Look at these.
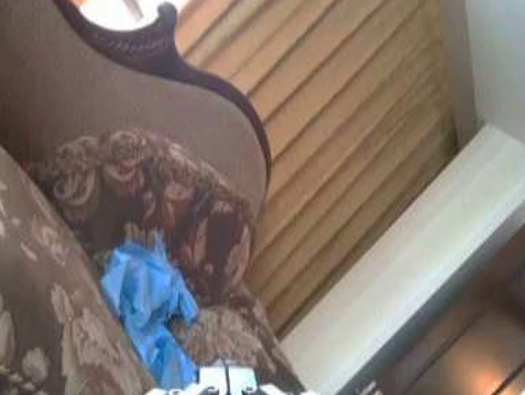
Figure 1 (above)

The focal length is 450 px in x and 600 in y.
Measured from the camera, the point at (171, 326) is 4.5 ft away.
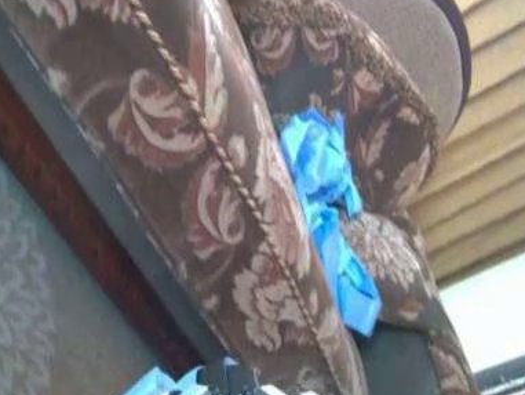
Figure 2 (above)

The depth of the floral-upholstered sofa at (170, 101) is 2.1 ft.
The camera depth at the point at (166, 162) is 2.2 ft.
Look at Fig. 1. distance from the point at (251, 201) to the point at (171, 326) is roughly 2.4 ft
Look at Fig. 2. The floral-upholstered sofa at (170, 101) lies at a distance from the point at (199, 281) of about 0.9 ft.
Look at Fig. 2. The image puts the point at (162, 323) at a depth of 3.1 ft.
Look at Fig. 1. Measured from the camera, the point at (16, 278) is 2.1 ft away.
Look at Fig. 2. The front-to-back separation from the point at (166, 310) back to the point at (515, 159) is 6.2 ft.
